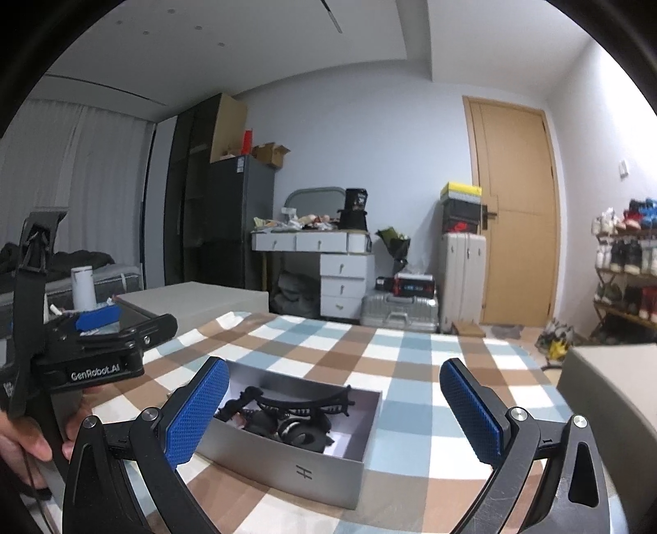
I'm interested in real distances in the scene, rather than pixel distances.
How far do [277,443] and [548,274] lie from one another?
2516 millimetres

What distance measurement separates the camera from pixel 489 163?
5.718 ft

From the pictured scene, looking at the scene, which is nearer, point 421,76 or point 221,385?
point 221,385

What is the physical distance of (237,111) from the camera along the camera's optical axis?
2216 mm

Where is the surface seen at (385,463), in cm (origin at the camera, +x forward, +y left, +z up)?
(19.4, -4.7, -16.9)

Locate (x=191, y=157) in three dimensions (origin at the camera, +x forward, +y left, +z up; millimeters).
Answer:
(2155, 1554, 1374)

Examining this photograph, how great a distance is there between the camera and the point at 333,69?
6.509ft

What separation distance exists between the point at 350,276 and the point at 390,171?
1025mm

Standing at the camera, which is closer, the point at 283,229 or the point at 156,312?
the point at 156,312

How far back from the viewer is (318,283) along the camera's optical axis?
2185 millimetres

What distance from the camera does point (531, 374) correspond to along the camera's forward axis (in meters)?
0.326

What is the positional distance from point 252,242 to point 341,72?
79.73 inches

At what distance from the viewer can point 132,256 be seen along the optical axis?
2.490 metres

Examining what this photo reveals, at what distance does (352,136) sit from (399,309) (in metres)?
1.666

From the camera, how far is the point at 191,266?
232.0cm

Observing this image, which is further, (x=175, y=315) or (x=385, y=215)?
(x=385, y=215)

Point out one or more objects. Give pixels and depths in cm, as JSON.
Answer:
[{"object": "box", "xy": [288, 456], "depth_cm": 14.2}]

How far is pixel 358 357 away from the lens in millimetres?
438
